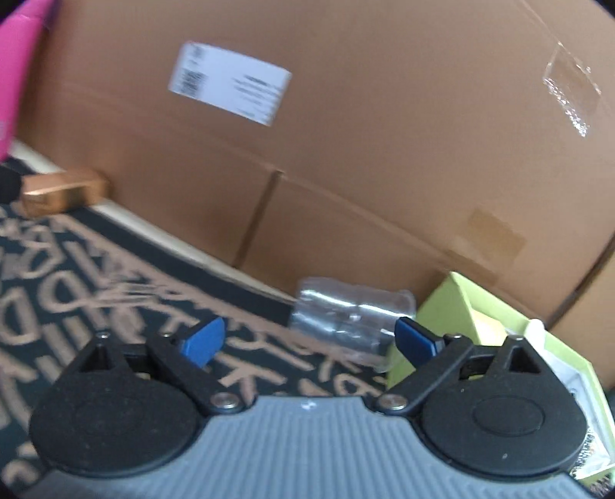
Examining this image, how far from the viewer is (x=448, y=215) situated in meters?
0.190

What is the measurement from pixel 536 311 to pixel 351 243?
8.69 inches

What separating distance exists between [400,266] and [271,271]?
0.326 feet

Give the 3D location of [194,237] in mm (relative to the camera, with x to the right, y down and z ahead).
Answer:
(-90, -9, 215)

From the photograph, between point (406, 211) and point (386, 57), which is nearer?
point (386, 57)

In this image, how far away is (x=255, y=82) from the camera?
158mm

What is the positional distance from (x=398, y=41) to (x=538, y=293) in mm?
257

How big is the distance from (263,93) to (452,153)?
129mm

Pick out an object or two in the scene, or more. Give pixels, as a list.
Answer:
- green box [499, 336]
- clear plastic cup [352, 316]

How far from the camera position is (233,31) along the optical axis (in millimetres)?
140

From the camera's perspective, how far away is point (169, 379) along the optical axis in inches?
2.60

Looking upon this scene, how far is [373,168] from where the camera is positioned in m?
0.180

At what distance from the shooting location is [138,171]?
192 mm

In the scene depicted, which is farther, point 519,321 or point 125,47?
point 519,321

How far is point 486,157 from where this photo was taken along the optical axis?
0.166 metres

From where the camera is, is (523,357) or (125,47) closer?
(523,357)

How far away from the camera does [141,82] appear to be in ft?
0.516

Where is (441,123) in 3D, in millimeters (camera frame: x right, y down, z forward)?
(86, -81, 160)
